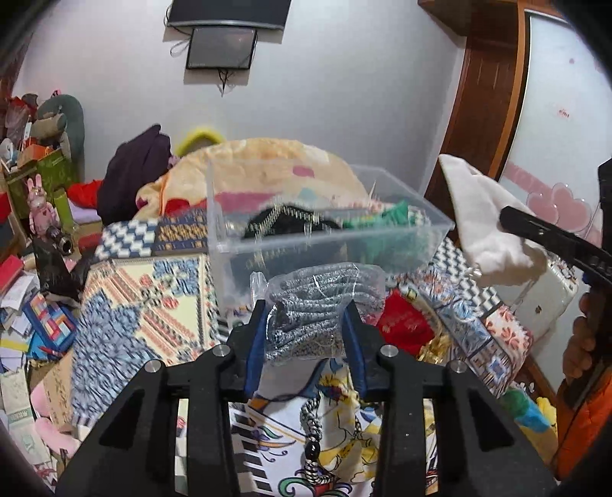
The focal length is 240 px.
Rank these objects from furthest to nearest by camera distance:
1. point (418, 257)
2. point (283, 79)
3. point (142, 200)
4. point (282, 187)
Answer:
point (283, 79) > point (142, 200) > point (282, 187) > point (418, 257)

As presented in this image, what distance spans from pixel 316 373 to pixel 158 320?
0.447 feet

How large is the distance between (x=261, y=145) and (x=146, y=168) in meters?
0.416

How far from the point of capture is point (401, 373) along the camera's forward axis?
64 millimetres

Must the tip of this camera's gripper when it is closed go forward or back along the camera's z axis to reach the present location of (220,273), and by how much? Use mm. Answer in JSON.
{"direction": "forward", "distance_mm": 21}

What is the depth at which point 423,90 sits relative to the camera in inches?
62.12

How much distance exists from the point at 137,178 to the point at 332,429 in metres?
0.806

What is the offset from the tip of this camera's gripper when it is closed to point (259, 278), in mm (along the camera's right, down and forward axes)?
(-27, -16, 6)

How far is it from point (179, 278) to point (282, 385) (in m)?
0.139

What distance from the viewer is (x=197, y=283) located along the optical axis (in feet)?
0.673

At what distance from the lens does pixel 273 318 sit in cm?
11.6

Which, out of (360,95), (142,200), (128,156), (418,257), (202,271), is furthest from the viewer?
(360,95)

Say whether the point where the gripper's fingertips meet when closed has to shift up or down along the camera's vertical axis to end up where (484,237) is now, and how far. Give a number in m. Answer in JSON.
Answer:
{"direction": "up", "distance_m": 0.042}

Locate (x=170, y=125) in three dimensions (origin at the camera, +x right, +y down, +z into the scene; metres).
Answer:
(-0.865, -0.768, 1.165)

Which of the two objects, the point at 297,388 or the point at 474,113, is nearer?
the point at 297,388

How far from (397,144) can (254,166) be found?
6.597 ft

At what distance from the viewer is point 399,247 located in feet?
0.714

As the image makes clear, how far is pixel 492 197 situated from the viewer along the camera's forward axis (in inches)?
5.42

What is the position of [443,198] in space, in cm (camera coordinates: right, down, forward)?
(138.0, -49.0, 204.2)

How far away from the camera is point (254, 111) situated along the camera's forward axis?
1.328 m

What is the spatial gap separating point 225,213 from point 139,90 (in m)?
1.446

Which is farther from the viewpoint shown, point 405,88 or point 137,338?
point 405,88

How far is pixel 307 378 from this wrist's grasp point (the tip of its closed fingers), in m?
0.066

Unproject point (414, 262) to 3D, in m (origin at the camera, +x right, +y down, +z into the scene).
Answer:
(0.126, 0.018, 0.255)

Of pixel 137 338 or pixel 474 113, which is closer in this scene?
pixel 137 338

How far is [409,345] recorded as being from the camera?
0.553 feet

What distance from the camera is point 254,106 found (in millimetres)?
1308
